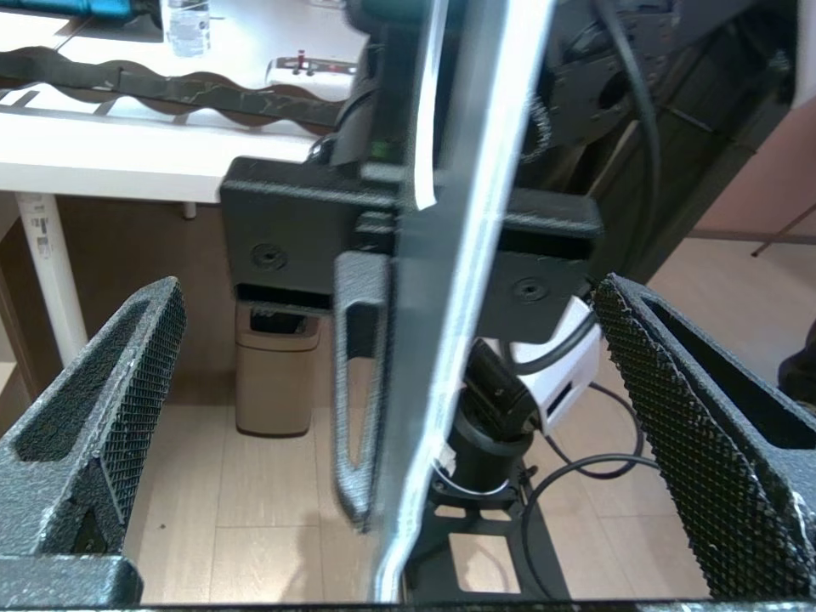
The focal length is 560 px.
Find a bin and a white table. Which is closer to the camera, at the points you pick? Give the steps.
Bin: at (277, 365), depth: about 103.5 cm
White table: at (123, 153), depth: about 57.8 cm
Depths: 57.8 < 103.5
Answer: white table
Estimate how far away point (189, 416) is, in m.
1.187
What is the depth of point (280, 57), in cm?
72.6
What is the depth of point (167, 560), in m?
0.951
